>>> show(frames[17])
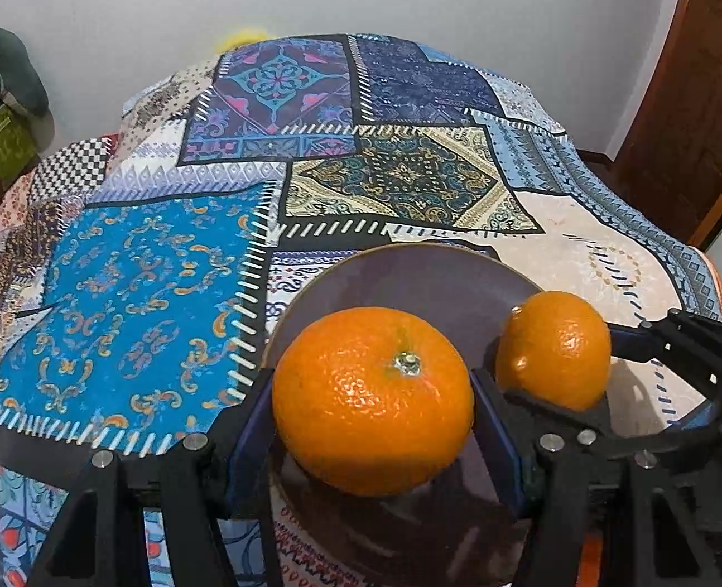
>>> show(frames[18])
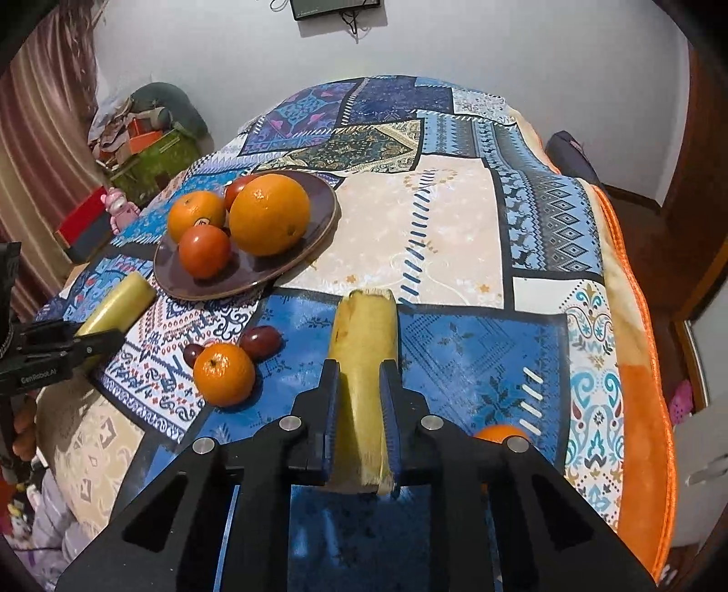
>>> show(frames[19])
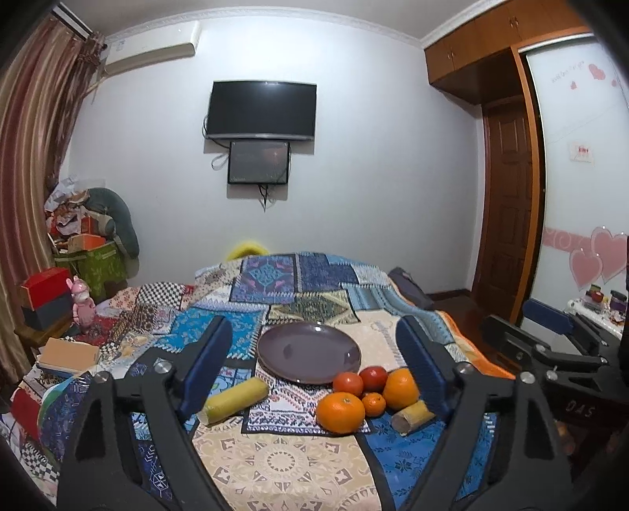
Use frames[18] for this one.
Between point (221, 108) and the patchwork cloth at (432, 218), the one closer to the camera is the patchwork cloth at (432, 218).
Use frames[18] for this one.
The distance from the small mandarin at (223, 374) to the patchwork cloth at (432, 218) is 18.4 cm.
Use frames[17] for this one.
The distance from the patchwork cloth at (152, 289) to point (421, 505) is 20.2 cm.
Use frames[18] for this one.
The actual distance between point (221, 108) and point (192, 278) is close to 158.5 cm.
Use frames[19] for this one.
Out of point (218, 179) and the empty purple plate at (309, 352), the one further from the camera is point (218, 179).
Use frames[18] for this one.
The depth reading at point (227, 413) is 14.6 cm.
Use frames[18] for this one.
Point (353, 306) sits 14.8 cm from the camera.
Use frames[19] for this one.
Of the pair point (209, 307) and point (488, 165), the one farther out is point (488, 165).
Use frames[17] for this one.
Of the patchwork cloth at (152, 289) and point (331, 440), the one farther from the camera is the patchwork cloth at (152, 289).
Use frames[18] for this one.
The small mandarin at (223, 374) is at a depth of 13.7 cm.
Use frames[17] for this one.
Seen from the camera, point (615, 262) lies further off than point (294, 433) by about 14.9 cm.
